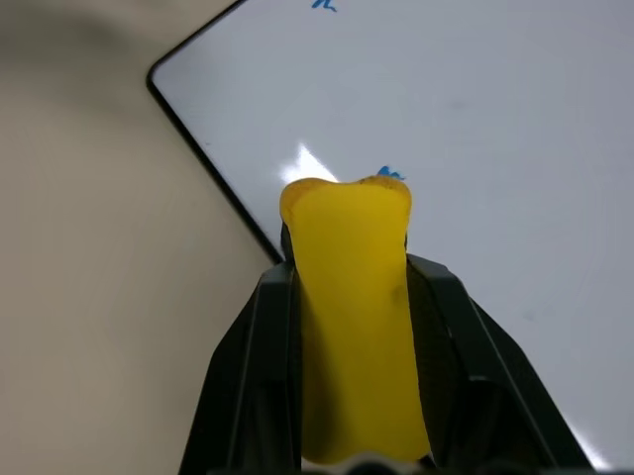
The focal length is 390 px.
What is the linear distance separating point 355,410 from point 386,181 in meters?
0.06

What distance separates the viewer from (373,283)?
0.296 feet

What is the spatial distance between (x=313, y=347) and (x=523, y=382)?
0.04 metres

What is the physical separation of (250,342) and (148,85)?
17.7 centimetres

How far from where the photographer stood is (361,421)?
0.08 m

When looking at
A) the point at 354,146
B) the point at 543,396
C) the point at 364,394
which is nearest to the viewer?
the point at 543,396

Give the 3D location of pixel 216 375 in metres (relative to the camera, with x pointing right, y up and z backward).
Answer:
(-0.016, -0.023, -0.064)

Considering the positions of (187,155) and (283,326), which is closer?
(283,326)

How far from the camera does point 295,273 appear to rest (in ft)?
0.31

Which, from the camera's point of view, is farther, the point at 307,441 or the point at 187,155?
the point at 187,155

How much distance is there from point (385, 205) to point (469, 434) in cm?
5.3

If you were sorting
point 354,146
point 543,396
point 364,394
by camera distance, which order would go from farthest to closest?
point 354,146 → point 364,394 → point 543,396

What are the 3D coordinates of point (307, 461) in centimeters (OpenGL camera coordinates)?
(-0.1, -4.7, -8.1)

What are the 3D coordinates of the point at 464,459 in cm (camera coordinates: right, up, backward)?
(2.7, -3.9, -6.8)

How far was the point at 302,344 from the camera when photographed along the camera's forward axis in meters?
0.09

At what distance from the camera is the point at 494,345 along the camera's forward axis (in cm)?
6.6

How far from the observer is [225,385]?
62 mm

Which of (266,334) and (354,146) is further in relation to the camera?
(354,146)

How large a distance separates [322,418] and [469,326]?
0.04 m

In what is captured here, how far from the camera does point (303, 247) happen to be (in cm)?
9.4

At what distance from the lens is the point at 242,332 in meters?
0.07

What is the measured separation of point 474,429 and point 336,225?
0.05 meters

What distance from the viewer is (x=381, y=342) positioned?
86mm
